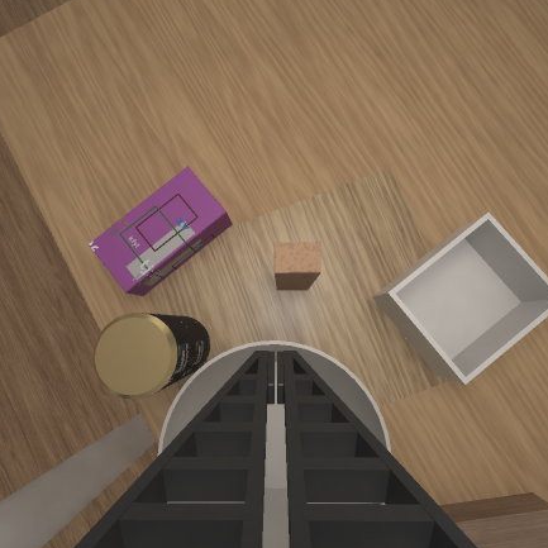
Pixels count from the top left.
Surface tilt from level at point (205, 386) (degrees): 74
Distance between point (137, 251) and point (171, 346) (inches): 5.4
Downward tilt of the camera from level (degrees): 81
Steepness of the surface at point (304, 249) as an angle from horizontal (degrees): 1
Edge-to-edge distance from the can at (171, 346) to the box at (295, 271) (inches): 3.6
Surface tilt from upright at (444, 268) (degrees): 90
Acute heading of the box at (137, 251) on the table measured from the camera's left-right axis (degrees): 40
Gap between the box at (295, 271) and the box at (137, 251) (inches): 3.0
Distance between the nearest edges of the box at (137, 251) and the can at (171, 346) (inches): 1.6
